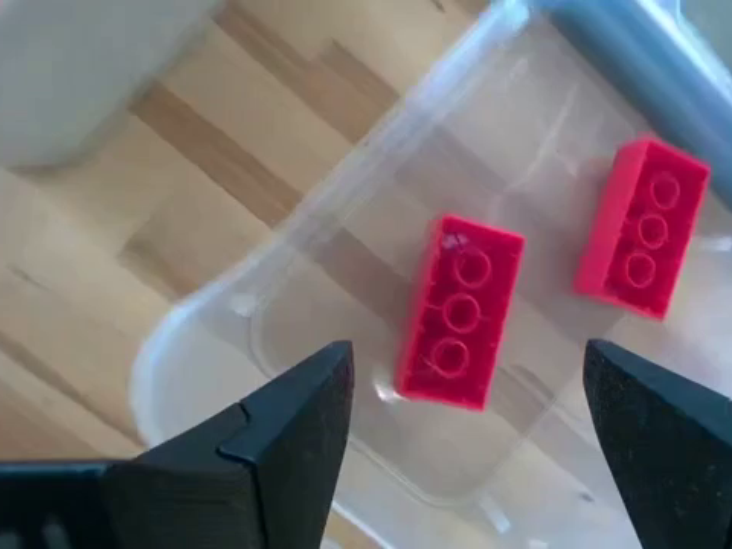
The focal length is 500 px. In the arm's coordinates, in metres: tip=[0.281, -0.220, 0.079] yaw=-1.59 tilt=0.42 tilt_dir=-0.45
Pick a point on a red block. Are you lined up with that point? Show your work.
Red block: pixel (446, 366)
Going straight down, the gripper lands at: (423, 331)
Error right in the picture ~ 0.008 m
Error up in the picture ~ -0.013 m
Picture right, in the arm's axes = (cos(yaw), sin(yaw)) = (cos(-1.59), sin(-1.59)) = (-0.019, -1.000)
Picture up, in the arm's axes = (-sin(yaw), cos(yaw)) = (1.000, -0.019)
Move = error right * picture right + error up * picture up = 0.008 * (-0.019, -1.000) + (-0.013) * (1.000, -0.019) = (-0.013, -0.008) m
New position = tip + move = (0.281, -0.220) + (-0.013, -0.008) = (0.268, -0.228) m
Distance to move = sqrt((-0.013)**2 + (-0.008)**2) = 0.015 m
Lined up (within 0.02 m)? 0.015 < 0.02, so yes
